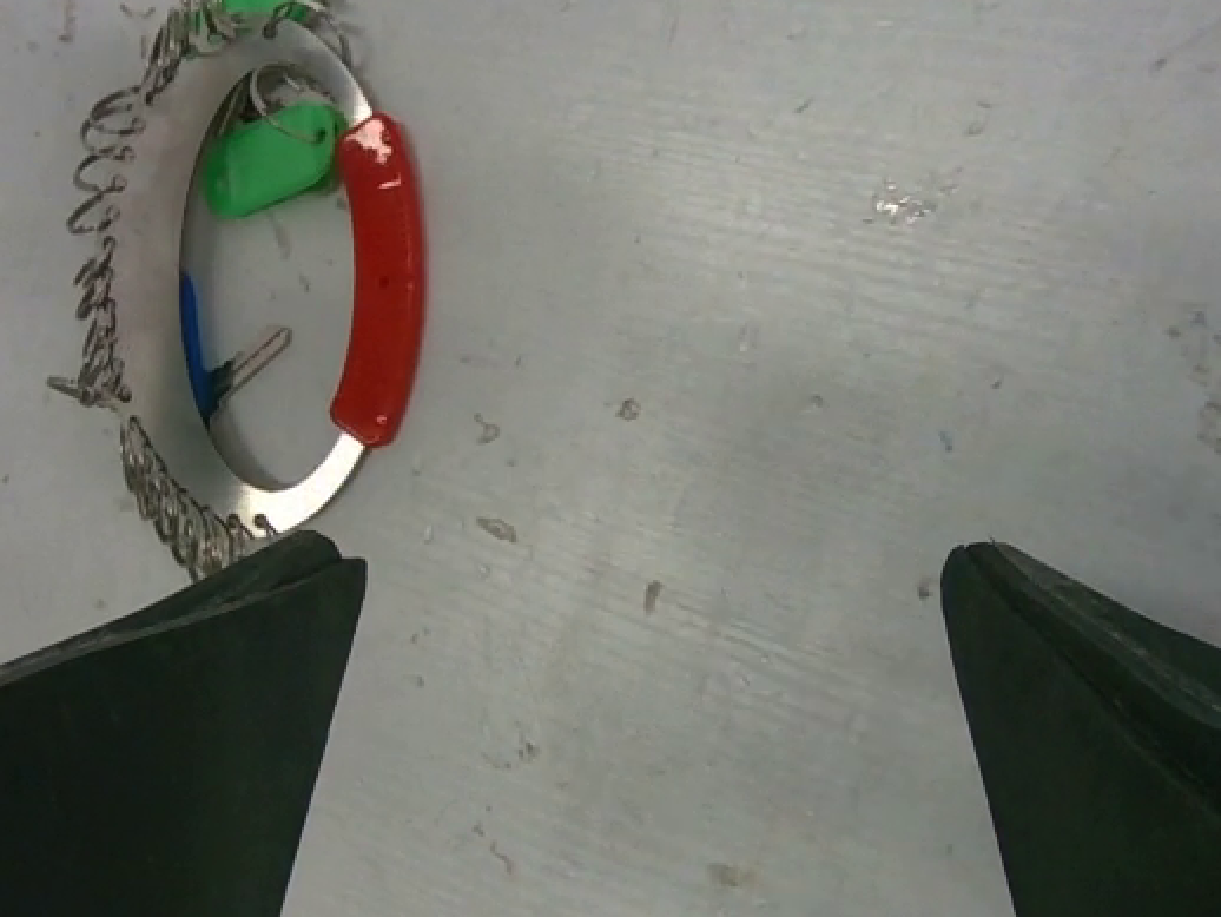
The outer green key located at x=267, y=166: how wide? Use cm.
2.3
If I'm looking through this camera, how far away is the outer green key located at x=267, y=166? Use cm.
26.3
